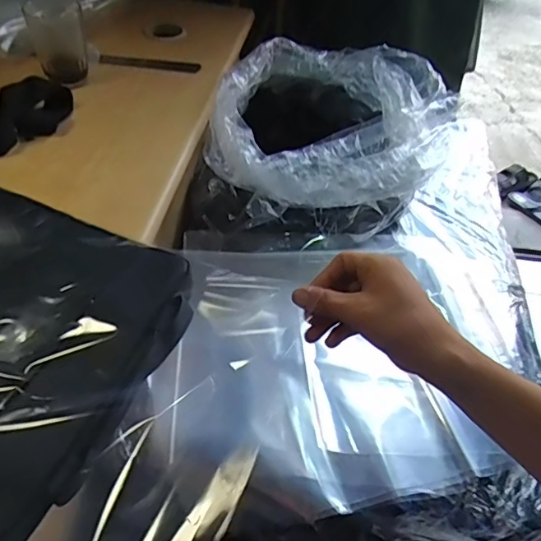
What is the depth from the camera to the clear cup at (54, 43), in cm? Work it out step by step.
Edges: (51, 0), (64, 84)
True size across the line of sight ≈ 11.2 cm
Size in pixels = √((64 - 51)² + (84 - 0)²) = 85 px
Focal length ≈ 500 px
Distance from the camera = focal length · true size / size in pixels = 500 · 11.2 / 85 = 65.9 cm
